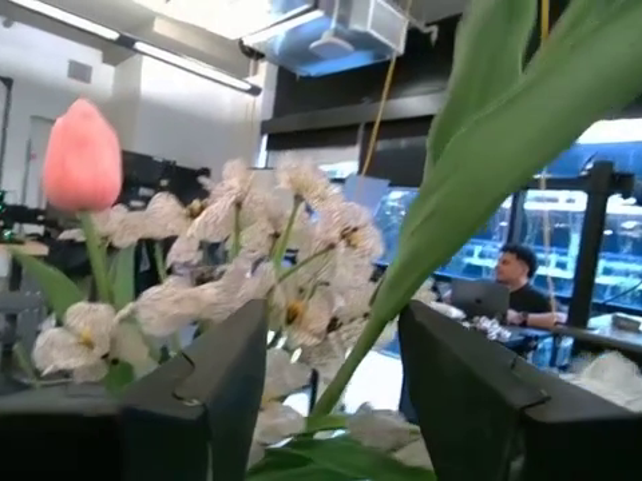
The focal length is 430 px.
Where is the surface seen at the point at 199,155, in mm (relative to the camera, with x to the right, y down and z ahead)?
(-1380, -964, 4855)

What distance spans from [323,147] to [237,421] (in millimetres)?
4570

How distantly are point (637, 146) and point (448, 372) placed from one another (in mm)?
3580

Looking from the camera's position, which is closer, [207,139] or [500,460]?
[500,460]

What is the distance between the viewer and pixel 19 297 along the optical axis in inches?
93.58

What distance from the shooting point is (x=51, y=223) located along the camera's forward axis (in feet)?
8.688

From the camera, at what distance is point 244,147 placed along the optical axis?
513.9 centimetres

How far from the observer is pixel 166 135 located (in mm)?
4672

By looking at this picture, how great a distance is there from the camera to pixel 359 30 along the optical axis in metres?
3.262

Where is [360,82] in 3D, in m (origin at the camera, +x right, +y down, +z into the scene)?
(0.371, -1.522, 4.201)

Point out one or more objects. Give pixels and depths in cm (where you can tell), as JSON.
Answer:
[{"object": "green stem", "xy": [400, 294]}, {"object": "tulip bud", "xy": [82, 152], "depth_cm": 18.7}]

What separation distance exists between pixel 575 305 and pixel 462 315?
48.63 inches

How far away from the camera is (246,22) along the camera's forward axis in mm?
3461

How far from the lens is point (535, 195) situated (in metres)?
3.287

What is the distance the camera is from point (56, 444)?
33 millimetres

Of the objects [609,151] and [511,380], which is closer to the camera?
[511,380]

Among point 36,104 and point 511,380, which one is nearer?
point 511,380

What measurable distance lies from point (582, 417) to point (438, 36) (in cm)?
413.2
